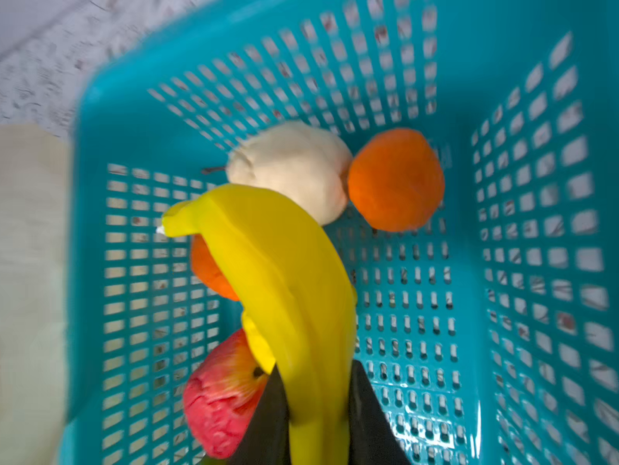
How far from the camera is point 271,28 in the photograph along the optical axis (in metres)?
0.121

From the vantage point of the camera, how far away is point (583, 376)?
0.081 meters

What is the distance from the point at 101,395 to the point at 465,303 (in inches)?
9.01

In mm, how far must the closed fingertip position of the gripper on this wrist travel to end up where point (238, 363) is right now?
87

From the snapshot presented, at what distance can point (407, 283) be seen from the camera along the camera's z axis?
176mm

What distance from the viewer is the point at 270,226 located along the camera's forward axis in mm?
78

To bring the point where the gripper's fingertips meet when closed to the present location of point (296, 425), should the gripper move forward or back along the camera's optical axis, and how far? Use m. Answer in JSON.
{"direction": "back", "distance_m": 0.023}

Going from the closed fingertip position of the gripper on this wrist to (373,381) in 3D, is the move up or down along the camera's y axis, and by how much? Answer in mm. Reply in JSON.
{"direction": "down", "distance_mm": 49}

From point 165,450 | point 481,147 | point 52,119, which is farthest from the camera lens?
point 52,119

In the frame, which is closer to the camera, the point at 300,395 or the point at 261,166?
the point at 300,395

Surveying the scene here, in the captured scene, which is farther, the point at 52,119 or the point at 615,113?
the point at 52,119

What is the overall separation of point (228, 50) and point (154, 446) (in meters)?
0.238

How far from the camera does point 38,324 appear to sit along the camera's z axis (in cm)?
15.0

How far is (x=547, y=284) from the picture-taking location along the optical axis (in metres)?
0.095

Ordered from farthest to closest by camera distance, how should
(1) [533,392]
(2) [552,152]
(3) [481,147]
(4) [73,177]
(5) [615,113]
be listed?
(4) [73,177]
(3) [481,147]
(1) [533,392]
(2) [552,152]
(5) [615,113]

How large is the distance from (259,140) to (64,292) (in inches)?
5.61

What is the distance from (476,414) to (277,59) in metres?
0.224

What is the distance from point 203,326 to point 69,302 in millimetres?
87

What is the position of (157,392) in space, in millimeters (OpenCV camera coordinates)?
(-106, 105, 189)

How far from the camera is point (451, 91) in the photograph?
0.143m

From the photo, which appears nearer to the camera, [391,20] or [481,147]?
[391,20]

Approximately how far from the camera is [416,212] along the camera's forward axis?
138 millimetres

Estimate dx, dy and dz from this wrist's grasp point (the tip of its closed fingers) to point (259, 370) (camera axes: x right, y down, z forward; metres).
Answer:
(-0.034, 0.034, 0.073)

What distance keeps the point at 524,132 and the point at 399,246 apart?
0.095 meters

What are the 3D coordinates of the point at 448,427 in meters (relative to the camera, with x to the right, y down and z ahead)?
(0.088, 0.115, 0.163)

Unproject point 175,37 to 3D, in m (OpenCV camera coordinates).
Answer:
(-0.068, -0.093, 0.132)

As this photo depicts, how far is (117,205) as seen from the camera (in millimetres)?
177
